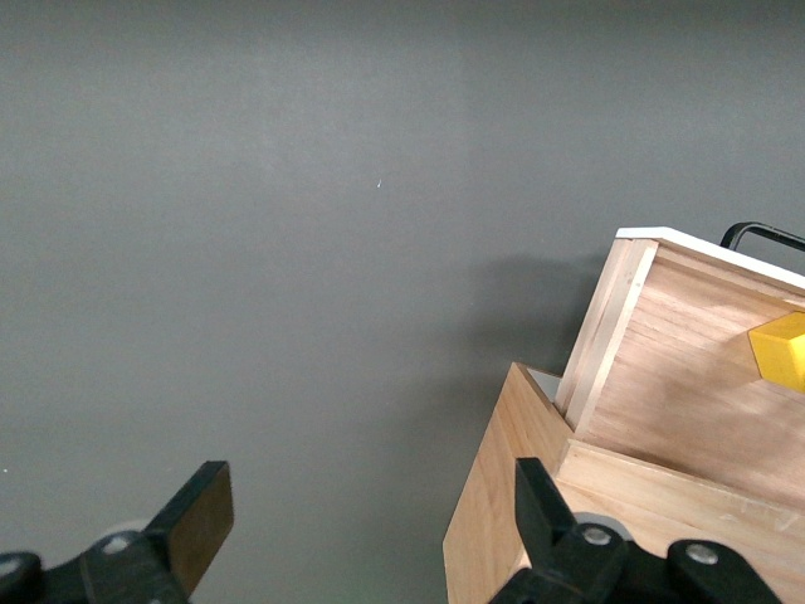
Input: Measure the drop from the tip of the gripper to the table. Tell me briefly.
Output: The drop is 16 inches.
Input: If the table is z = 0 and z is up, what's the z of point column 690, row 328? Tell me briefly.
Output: It's 5 inches up.
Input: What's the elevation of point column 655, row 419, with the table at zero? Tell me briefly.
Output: Its height is 5 inches.
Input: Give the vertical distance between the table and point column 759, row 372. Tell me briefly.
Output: It's 5 inches up.
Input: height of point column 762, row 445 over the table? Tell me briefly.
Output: Its height is 5 inches.
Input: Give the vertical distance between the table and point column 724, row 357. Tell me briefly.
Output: Its height is 5 inches.
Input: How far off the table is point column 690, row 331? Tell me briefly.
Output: It's 5 inches up.
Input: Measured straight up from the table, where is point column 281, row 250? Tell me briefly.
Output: It's 0 inches up.
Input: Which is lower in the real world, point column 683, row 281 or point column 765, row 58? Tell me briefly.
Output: Point column 765, row 58 is lower.
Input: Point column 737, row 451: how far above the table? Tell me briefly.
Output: It's 5 inches up.
